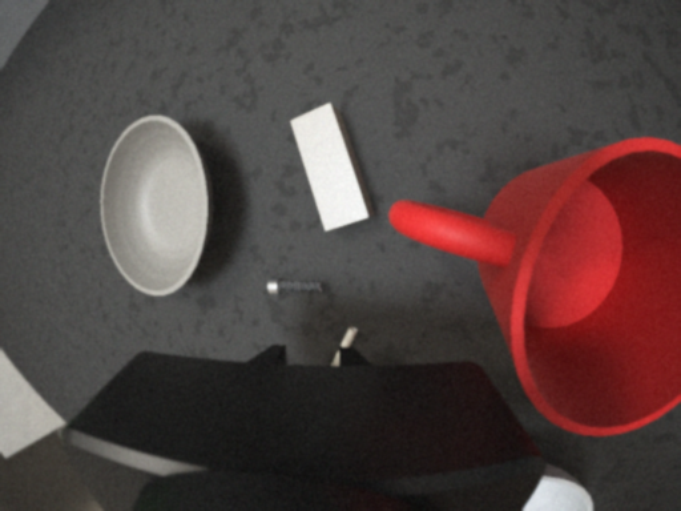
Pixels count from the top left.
Comparing the block at [331, 167] and the bowl at [156, 205], the smaller distance from the camera belongs to the block.
The mug at [581, 280] appears at a camera distance of 123 mm.
The estimated depth of point [323, 338] from the camera is 175 mm.
Along the camera's viewing axis, the bolt at [293, 285] is 167 mm out.
Relative to the camera, point [287, 302] sits at a depth of 178 mm.
Between point [209, 12] and point [59, 381], the one that comes first in depth is point [209, 12].
Of point [120, 52] and point [310, 237], the one with the larger depth is point [120, 52].
